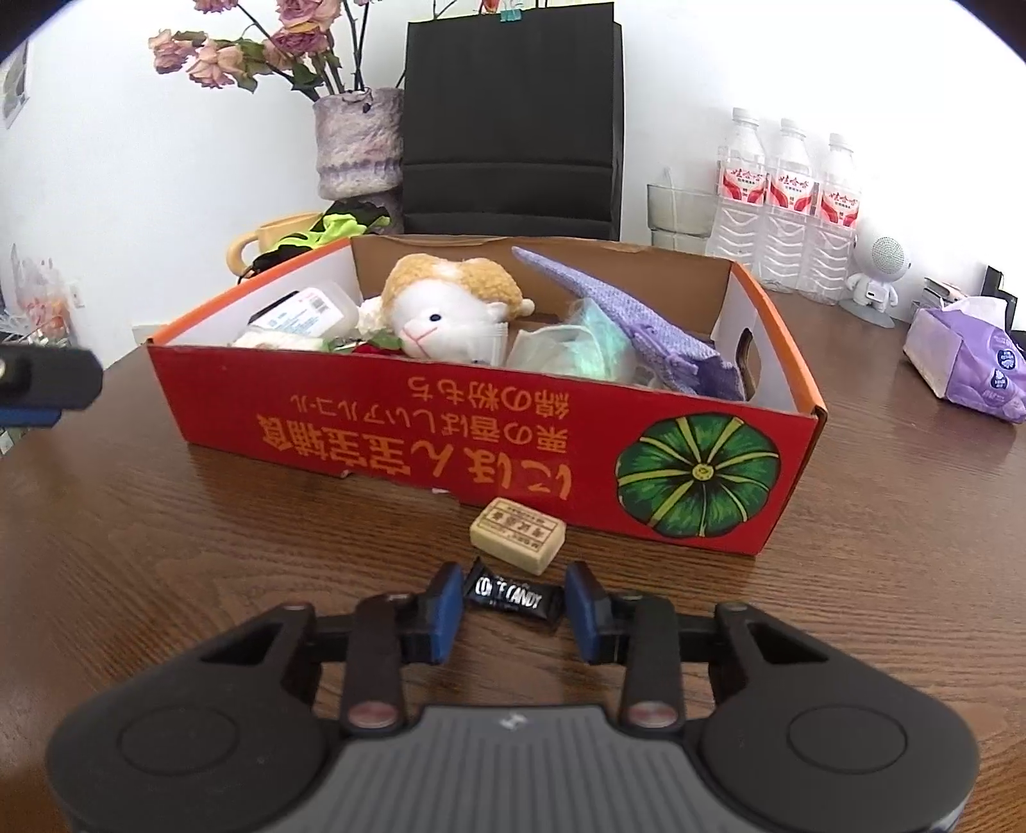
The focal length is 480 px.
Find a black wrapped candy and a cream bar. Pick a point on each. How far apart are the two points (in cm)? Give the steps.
Black wrapped candy: pixel (510, 596), depth ≈ 16.1 cm
Cream bar: pixel (519, 534), depth ≈ 17.6 cm
Gap across the image ≈ 2.0 cm
Depth gap = 17.6 − 16.1 = 1.5 cm
Straight-line distance = √(gap across the image² + depth gap²) = √(2.0² + 1.5²) = 2.5 cm
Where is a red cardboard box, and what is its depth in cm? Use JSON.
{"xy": [449, 428], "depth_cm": 17.7}
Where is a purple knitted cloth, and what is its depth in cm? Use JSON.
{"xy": [642, 321], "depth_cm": 19.6}
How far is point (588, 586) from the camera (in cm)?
11.5
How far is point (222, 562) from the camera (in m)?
0.18
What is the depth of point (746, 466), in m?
0.15
